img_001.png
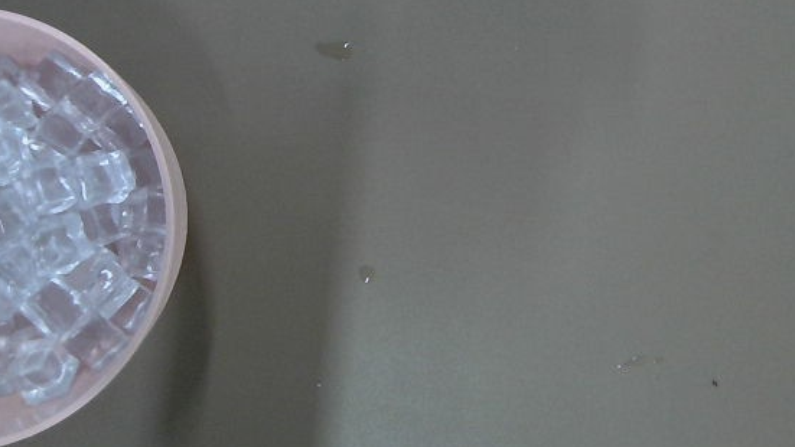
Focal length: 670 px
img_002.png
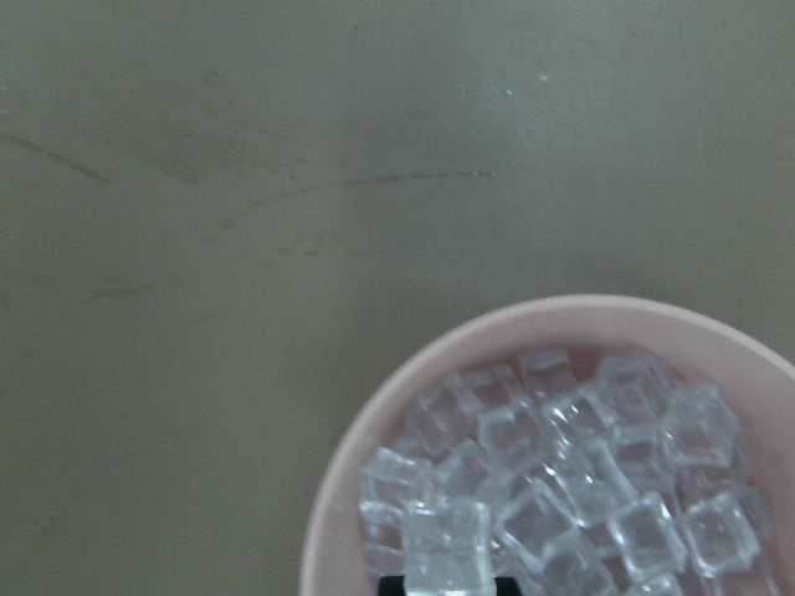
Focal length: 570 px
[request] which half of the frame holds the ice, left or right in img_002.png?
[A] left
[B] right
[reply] [B]
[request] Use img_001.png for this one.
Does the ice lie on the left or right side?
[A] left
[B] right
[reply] [A]
